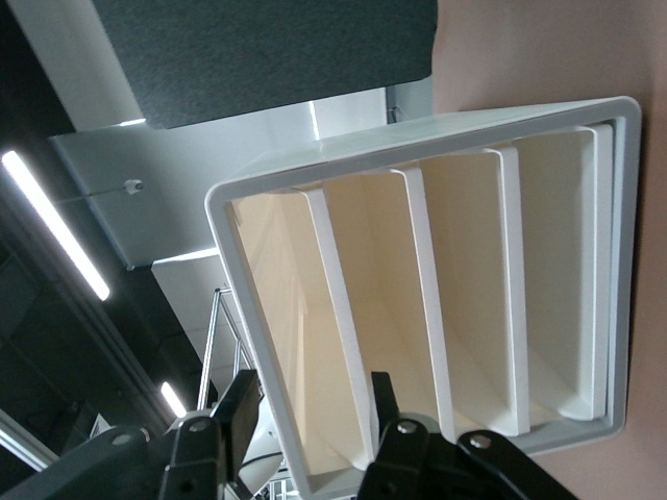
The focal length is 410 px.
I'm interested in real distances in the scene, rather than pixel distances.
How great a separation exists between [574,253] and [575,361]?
0.347ft

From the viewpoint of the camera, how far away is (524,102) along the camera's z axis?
40.6 cm

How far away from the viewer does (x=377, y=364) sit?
1.573 feet

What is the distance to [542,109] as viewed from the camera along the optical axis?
0.936 feet

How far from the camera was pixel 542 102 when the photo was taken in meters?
0.376

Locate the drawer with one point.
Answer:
(281,313)

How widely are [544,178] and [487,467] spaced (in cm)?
27.1

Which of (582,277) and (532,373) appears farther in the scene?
(532,373)

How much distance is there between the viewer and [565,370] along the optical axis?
14.82 inches

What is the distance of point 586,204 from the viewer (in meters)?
0.302

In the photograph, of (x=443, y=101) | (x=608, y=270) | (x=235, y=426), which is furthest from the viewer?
(x=443, y=101)

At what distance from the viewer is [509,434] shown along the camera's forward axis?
35.1 cm

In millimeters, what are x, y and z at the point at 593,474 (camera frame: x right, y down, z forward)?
(263, 225, 410)

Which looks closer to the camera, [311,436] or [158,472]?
[158,472]

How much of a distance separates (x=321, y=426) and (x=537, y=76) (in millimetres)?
386

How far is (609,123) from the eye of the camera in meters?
0.270

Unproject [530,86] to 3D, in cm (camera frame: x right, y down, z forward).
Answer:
(18.9, -16.3, 39.0)

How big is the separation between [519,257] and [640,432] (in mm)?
188
